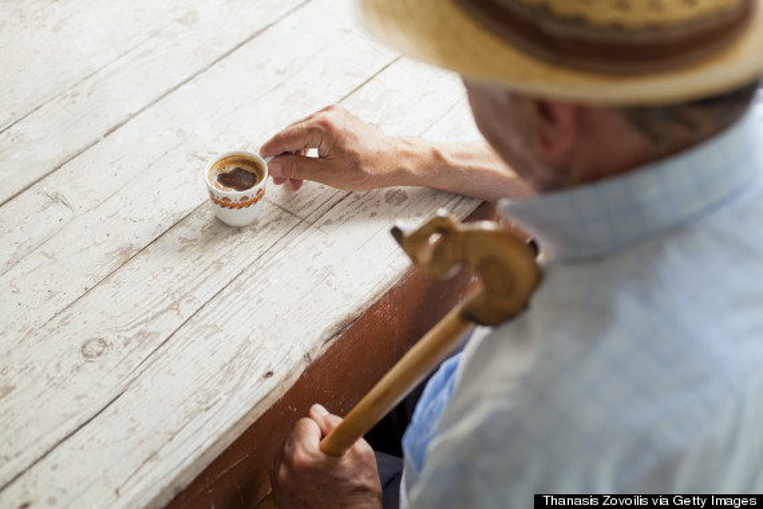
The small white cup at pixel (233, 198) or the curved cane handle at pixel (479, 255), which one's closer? the curved cane handle
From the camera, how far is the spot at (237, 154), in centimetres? approximately 113.9 centimetres
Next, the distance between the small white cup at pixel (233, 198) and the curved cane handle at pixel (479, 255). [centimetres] approximately 31.6 centimetres
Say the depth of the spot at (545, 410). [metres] approximately 0.806 metres
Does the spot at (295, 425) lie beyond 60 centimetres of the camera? yes
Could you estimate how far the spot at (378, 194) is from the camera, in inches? approximately 46.0 inches
